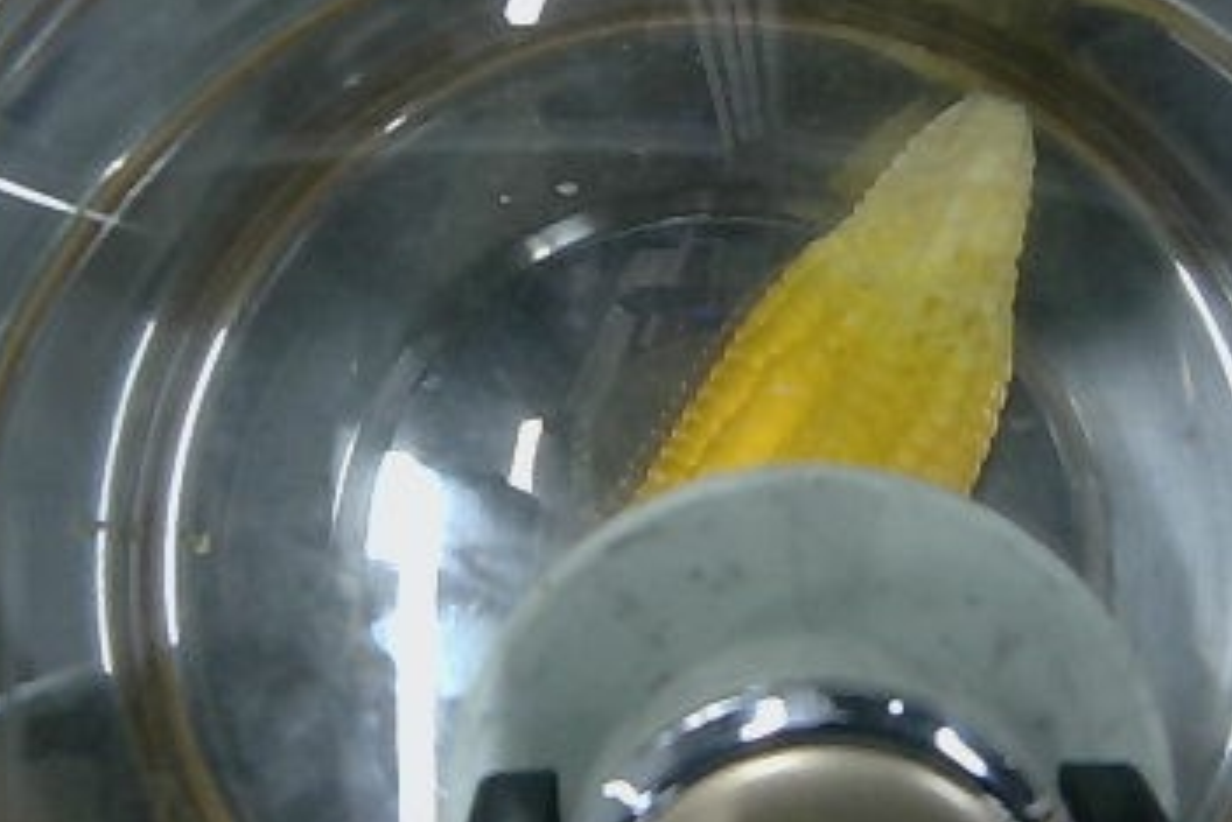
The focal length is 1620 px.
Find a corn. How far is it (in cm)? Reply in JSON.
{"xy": [869, 358], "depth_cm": 22.4}
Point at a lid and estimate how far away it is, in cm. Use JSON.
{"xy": [295, 260], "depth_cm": 25.0}
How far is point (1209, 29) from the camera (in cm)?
20.4
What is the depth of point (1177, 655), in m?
0.263
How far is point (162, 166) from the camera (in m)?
0.208
